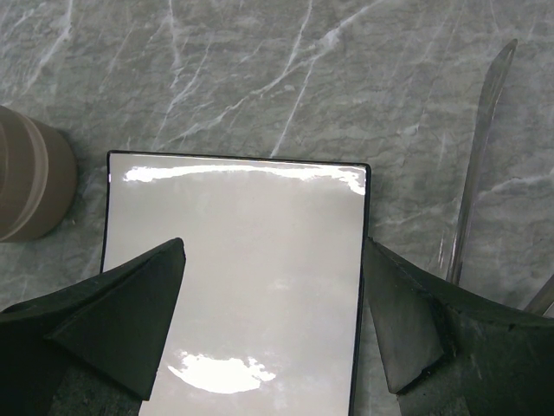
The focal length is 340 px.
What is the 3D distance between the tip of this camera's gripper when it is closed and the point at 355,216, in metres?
0.12

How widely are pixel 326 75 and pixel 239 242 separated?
15.5cm

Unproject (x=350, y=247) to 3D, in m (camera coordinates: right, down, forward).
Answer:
(0.049, 0.030, 0.250)

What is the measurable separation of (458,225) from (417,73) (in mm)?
125

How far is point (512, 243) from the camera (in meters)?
0.25

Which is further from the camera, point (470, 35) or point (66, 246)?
point (66, 246)

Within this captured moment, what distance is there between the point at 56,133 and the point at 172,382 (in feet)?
0.79

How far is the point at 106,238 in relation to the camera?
284mm

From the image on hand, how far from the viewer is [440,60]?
0.27 metres

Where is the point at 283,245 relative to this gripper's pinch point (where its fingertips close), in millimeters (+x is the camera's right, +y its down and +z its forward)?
(5, 12, 111)

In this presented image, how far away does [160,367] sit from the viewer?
0.27 m

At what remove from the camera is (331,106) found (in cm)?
28.1

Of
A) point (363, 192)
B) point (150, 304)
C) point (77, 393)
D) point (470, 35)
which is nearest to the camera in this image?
point (77, 393)

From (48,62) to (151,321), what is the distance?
0.34 metres

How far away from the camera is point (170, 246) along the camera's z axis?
136 millimetres

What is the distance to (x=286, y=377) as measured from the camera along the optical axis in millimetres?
250

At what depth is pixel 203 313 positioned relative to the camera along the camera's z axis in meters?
0.27

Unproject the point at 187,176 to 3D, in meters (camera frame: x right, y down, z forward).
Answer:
(-0.078, -0.024, 0.276)

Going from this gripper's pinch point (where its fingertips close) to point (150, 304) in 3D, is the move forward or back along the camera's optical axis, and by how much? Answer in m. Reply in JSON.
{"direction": "back", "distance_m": 0.035}

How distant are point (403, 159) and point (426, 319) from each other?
20.5 centimetres

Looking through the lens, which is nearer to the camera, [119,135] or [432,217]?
[432,217]

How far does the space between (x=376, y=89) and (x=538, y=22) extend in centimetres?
13.1

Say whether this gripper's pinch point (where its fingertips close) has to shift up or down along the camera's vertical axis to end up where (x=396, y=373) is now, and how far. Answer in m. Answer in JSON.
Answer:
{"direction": "down", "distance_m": 0.033}

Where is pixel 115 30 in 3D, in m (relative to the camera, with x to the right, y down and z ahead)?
(-0.163, -0.170, 0.326)

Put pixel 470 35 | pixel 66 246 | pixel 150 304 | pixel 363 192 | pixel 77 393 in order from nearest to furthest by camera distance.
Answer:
pixel 77 393
pixel 150 304
pixel 363 192
pixel 470 35
pixel 66 246

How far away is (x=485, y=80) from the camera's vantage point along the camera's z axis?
0.859 ft
